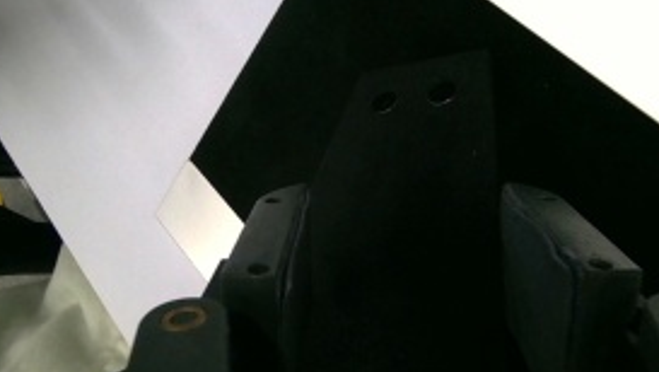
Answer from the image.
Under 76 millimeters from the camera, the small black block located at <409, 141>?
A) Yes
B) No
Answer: B
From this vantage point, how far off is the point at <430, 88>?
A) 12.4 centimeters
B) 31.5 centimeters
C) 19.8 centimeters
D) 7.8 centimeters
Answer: A
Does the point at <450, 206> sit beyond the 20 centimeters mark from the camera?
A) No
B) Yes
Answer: A
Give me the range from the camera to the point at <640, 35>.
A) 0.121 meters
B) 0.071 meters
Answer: A
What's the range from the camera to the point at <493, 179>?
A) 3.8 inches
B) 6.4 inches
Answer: A
